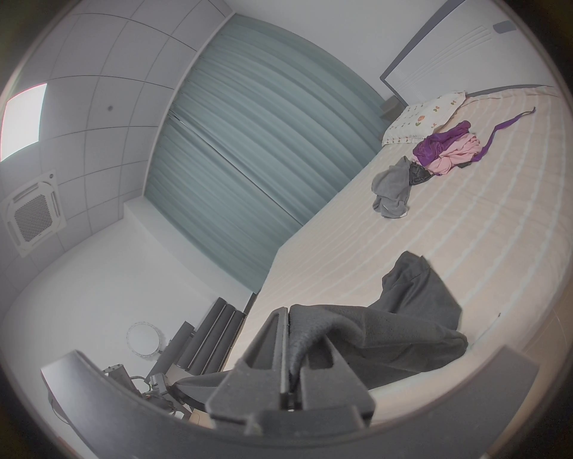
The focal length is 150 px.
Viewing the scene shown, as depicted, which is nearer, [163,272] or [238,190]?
[238,190]

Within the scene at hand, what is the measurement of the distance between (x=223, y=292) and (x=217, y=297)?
0.431ft

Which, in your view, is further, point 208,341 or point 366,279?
point 208,341

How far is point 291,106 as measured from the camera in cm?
137.4

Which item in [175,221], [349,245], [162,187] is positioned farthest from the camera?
[175,221]

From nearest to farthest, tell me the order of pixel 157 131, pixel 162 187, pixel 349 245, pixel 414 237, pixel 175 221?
pixel 414 237
pixel 349 245
pixel 157 131
pixel 162 187
pixel 175 221

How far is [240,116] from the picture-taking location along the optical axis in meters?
1.499

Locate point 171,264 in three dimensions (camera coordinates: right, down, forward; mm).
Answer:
(-1934, 579, 2211)

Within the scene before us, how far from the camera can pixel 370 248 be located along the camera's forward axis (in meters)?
0.518

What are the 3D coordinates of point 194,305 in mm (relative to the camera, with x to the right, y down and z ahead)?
(-1515, 1238, 2166)

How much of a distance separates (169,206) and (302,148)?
2358 mm

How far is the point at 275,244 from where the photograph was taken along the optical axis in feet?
7.076

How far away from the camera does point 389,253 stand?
42.6 centimetres

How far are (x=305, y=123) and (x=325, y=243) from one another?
1.325 meters

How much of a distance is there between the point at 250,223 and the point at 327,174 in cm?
116.9

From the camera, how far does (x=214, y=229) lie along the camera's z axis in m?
2.270

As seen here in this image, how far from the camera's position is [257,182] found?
1.816 metres

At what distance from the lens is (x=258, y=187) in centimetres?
184.0

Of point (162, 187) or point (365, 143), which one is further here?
point (162, 187)

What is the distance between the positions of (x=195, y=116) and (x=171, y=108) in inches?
20.72

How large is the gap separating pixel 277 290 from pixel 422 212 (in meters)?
0.855

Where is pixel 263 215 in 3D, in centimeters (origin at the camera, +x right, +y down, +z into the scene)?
(-28.7, -18.6, 199.5)

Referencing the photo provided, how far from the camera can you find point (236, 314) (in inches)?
89.74
